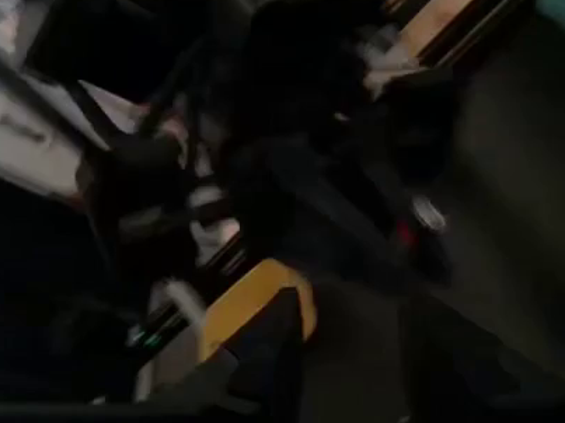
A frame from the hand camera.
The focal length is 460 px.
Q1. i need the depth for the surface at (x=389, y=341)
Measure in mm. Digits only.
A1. 441

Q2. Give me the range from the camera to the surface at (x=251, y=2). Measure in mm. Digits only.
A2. 177

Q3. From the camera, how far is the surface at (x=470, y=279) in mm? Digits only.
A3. 401

